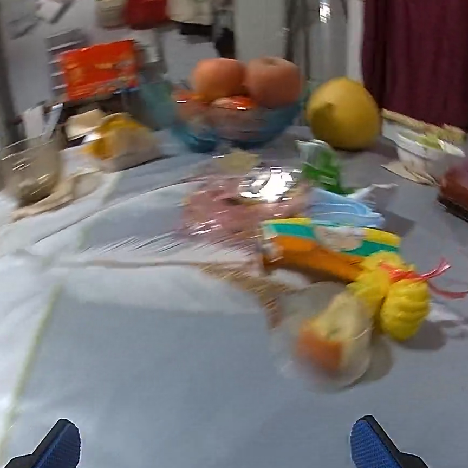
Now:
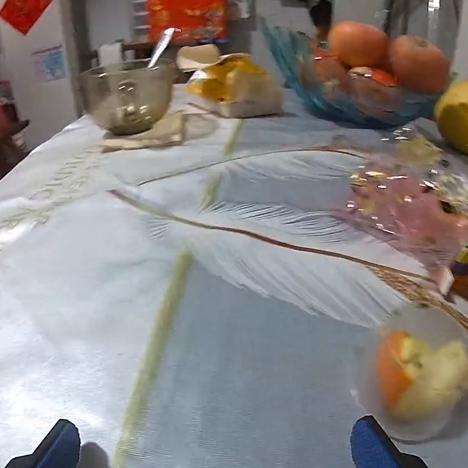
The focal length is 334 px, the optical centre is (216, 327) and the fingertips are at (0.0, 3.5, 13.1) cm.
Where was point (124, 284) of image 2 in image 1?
[19, 313]
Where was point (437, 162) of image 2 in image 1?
[256, 166]
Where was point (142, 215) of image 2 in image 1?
[35, 266]
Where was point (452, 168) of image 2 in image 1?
[269, 167]
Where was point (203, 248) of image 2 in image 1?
[70, 280]
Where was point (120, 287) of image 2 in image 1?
[17, 315]
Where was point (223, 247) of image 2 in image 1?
[84, 277]
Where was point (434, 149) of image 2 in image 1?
[251, 157]
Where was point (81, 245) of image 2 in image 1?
out of view
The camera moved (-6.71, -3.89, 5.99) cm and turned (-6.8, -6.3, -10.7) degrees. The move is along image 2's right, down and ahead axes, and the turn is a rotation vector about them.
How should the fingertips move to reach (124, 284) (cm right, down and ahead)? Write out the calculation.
Same point in image 1: (19, 313)
Lens distortion: too large to triangulate
Depth by eye ≈ 16.5 cm
Right of the camera ≈ -4.7 cm
Down from the camera ≈ -2.2 cm
From the fingertips = (right, down, depth) - fingertips = (-4.7, -2.2, 16.5) - (0.0, 3.5, 13.1) = (-4.7, -5.7, 3.4) cm
Between the fingers? no
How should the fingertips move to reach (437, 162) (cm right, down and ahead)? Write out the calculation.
Same point in image 1: (256, 166)
Lens distortion: too large to triangulate
Depth by eye ≈ 17.3 cm
Right of the camera ≈ 15.4 cm
Down from the camera ≈ -11.5 cm
From the fingertips = (right, down, depth) - fingertips = (15.4, -11.5, 17.3) - (0.0, 3.5, 13.1) = (15.4, -15.0, 4.2) cm
Between the fingers? no
